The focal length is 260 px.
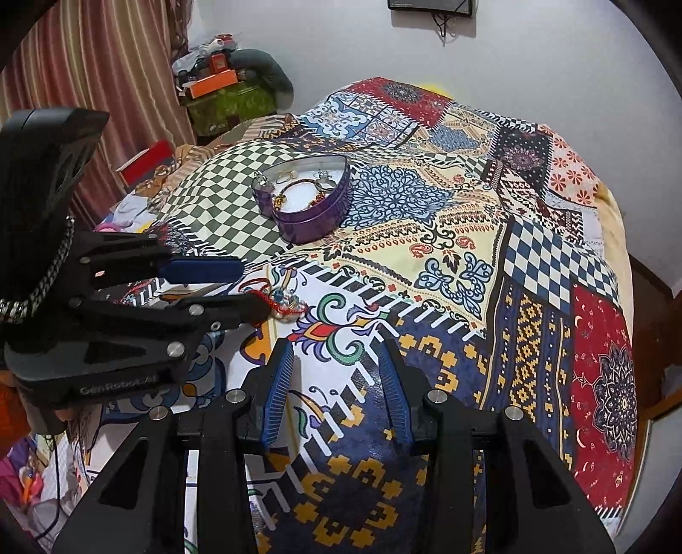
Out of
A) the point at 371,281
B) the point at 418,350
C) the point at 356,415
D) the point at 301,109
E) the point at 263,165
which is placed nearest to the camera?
the point at 356,415

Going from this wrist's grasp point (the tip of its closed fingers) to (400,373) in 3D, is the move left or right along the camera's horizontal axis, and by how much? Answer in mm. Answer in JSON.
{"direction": "right", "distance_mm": 24}

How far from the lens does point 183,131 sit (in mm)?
1379

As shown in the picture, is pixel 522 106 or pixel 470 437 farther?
pixel 522 106

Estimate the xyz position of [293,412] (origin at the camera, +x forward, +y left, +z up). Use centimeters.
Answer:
(11.1, 1.8, -6.1)

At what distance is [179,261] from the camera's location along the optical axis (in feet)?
0.465

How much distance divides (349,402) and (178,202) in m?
0.330

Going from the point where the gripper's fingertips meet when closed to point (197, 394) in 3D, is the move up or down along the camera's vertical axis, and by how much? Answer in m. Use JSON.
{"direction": "down", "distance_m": 0.021}

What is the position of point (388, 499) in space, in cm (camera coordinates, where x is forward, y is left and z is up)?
(7.8, -2.3, -8.8)

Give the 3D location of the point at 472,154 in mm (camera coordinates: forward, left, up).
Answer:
(443, -292, 264)

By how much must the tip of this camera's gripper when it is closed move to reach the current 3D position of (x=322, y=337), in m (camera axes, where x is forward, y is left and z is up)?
(0.011, 0.006, 0.006)

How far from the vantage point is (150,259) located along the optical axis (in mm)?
134

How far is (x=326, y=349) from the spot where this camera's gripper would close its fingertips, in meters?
0.008

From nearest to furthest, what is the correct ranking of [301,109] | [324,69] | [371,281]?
[371,281] < [324,69] < [301,109]

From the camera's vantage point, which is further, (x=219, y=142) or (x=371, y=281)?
(x=219, y=142)

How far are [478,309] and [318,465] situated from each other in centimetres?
13.7

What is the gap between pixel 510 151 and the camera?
0.445 m

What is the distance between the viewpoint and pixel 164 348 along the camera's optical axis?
84 millimetres

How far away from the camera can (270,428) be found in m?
0.069

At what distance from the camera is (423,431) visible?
6.4 cm

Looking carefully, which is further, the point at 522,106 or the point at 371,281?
the point at 522,106

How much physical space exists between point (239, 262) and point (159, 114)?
1.857m

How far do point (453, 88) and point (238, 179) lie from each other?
1.265 m

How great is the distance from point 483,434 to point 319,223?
194 millimetres

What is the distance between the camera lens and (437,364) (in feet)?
0.410

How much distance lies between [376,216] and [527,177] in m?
0.413

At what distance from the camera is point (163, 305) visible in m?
0.170
